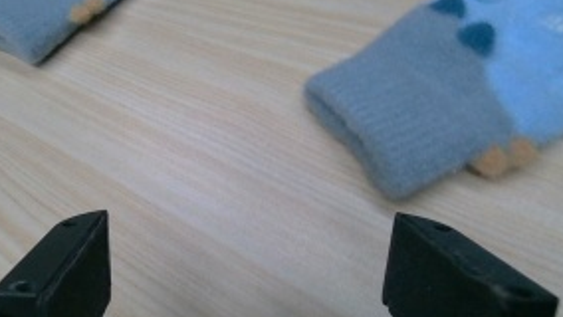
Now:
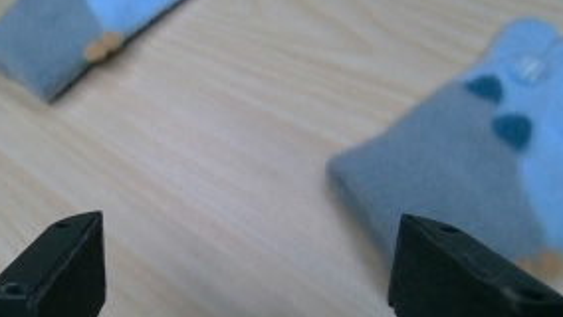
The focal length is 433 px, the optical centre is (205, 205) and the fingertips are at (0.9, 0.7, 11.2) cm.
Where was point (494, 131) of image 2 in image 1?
[460, 41]
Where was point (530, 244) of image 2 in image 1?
[501, 133]
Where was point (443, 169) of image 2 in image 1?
[413, 76]
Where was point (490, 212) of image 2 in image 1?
[461, 109]
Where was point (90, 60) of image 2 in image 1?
[75, 22]
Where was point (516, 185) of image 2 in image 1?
[484, 84]
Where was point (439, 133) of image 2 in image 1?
[408, 49]
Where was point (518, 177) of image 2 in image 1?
[485, 78]
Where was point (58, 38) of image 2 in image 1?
[44, 5]
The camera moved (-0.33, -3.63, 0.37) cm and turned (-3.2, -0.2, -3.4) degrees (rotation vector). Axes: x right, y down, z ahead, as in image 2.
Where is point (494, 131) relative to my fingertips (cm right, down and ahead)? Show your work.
Match in image 1: (460, 41)
Lens distortion: small
Corrected for the turn = (460, 41) rotated by (3.2, 0.2, 3.4) degrees = (478, 28)
Parallax in y = 28 - 131 = -103 px
Pixels from centre = 28 - 205 = -177 px
Depth = (focal length * move down - pixels from centre * move ahead) / parallax = (433 * (-3.63) - (-177) * 0.37) / (-103) = (-1571.79 - (-65.49)) / (-103) = -1506.3 / (-103) = 14.6 cm
Right of the camera ≈ 9.9 cm
Down from the camera ≈ -2.5 cm
From the fingertips = (right, down, depth) - fingertips = (9.9, -2.5, 14.6) - (0.9, 0.7, 11.2) = (9.0, -3.2, 3.4) cm
Between the fingers? no
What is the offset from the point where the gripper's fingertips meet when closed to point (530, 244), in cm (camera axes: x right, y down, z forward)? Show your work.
Match in image 1: (501, 133)
Lens distortion: small
Corrected for the turn = (501, 133) rotated by (3.2, 0.2, 3.4) degrees = (511, 126)
Parallax in y = 126 - 244 = -118 px
Pixels from centre = 126 - 205 = -79 px
Depth = (focal length * move down - pixels from centre * move ahead) / parallax = (433 * (-3.63) - (-79) * 0.37) / (-118) = (-1571.79 - (-29.23)) / (-118) = -1542.56 / (-118) = 13.1 cm
Right of the camera = (x - centre x) * depth / focal length = (530 - 205) * 13.1 / 433 = 9.8 cm
Down from the camera = (y - centre y) * depth / focal length = (244 - 205) * 13.1 / 433 = 1.2 cm
From the fingertips = (right, down, depth) - fingertips = (9.8, 1.2, 13.1) - (0.9, 0.7, 11.2) = (8.9, 0.5, 1.9) cm
Between the fingers? no
